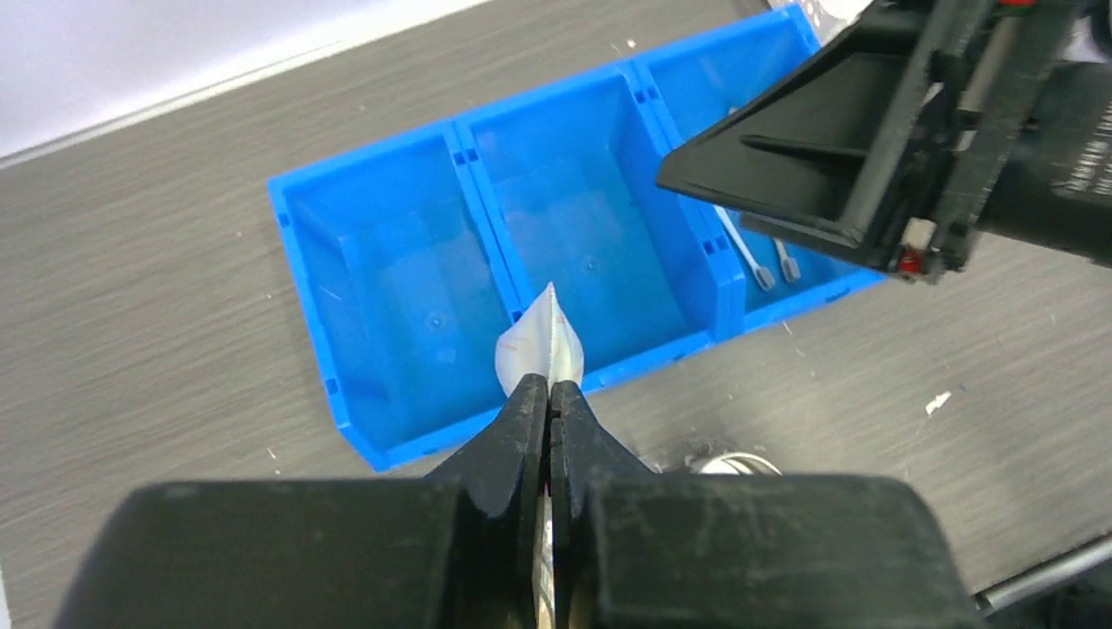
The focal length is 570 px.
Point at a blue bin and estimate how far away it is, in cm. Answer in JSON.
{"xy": [526, 173], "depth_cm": 54.9}
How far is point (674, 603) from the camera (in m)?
0.030
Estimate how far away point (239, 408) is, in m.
0.511
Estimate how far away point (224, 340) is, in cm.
52.4
